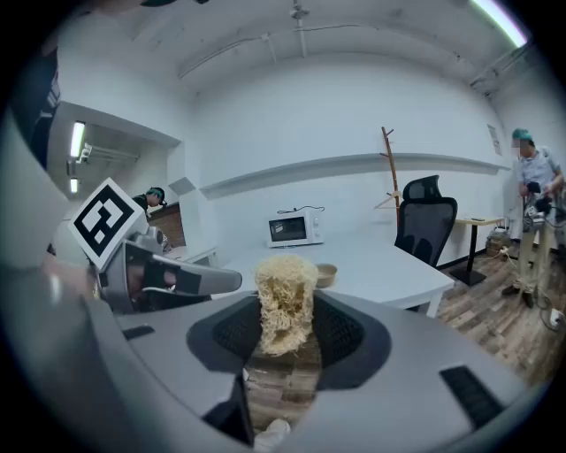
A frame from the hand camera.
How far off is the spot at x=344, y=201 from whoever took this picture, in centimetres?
132.3 cm
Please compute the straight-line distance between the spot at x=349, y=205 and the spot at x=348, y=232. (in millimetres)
281 mm
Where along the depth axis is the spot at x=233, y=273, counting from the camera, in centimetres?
14.1 cm
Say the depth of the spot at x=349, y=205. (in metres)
1.316 m
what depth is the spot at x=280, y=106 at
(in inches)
47.4 in
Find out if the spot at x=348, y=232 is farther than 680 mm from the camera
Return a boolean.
True
